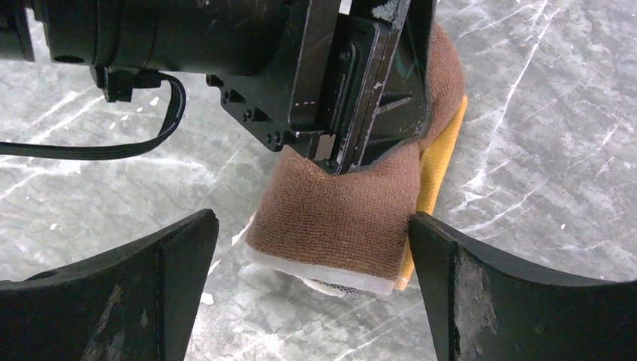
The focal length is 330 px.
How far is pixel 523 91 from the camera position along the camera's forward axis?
0.680ft

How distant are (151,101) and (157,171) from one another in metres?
0.05

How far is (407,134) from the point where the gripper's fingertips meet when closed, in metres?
0.06

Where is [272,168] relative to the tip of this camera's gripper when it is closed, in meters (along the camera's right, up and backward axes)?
(-0.026, 0.025, -0.052)

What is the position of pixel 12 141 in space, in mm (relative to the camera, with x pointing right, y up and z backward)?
(-201, 24, -207)

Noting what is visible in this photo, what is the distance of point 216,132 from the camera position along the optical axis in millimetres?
206

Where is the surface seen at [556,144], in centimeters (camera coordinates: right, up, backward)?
(14.4, 2.2, -20.1)

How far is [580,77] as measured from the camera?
208mm

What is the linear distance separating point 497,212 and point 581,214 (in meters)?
0.05

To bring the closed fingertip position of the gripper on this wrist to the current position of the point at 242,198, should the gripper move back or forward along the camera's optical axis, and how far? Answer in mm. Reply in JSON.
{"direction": "forward", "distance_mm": 50}

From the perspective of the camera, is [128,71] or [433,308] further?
[433,308]

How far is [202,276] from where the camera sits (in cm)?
13.3

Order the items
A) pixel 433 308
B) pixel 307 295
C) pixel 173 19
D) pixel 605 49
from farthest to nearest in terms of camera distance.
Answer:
pixel 605 49 → pixel 307 295 → pixel 433 308 → pixel 173 19

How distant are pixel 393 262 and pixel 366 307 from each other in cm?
6.2

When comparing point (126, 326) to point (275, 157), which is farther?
point (275, 157)

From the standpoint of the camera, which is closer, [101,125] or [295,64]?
[295,64]

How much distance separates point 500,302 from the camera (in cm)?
7.1

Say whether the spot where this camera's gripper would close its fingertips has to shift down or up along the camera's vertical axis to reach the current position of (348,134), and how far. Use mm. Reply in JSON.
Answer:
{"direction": "up", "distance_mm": 33}

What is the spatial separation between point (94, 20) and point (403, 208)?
122 millimetres

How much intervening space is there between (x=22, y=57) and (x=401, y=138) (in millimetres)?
131

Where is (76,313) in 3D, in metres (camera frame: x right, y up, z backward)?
(-0.051, -0.028, -0.066)

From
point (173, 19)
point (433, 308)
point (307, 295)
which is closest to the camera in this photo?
point (173, 19)

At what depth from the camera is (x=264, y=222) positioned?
5.76 inches

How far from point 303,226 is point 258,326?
0.284ft

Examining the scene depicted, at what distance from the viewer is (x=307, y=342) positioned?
184 millimetres

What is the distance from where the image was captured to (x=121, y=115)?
0.686ft

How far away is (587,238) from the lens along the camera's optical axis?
19.1cm
